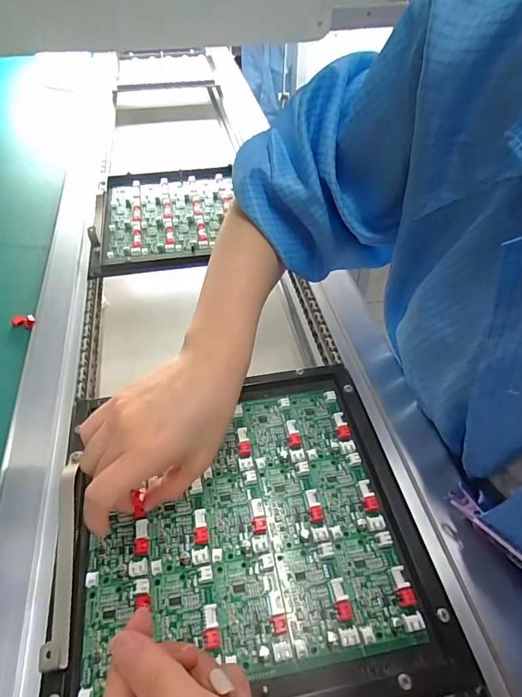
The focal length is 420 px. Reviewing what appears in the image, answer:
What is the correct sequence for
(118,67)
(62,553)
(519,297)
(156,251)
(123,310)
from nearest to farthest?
1. (519,297)
2. (62,553)
3. (156,251)
4. (123,310)
5. (118,67)

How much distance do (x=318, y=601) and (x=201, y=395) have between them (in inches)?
5.82

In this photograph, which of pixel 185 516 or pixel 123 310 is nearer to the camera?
pixel 185 516

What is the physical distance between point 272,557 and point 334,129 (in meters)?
0.290

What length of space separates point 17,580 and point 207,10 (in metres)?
0.918

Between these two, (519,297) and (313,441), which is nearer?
(519,297)

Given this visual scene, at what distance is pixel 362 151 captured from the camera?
0.299 metres

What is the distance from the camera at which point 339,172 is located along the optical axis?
1.034ft

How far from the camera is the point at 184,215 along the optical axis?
0.565m

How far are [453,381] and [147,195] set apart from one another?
0.490 meters

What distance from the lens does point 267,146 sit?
13.54 inches

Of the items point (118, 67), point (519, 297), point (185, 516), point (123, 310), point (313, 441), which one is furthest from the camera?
point (118, 67)

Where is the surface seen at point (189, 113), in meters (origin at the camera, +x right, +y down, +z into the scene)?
(-0.184, -0.595, 1.094)

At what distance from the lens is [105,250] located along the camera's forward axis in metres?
0.494

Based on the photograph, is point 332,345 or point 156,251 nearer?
point 332,345

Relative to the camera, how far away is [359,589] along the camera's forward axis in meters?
0.264

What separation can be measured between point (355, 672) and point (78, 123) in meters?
0.994

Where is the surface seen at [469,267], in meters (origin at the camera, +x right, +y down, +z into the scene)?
(0.118, -0.045, 0.244)

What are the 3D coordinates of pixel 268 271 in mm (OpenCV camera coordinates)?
(5, -59, 329)

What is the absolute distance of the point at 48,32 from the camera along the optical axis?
0.538m

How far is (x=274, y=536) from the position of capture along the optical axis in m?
0.284

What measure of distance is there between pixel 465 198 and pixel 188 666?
0.285m

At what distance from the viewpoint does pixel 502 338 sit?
0.215 meters
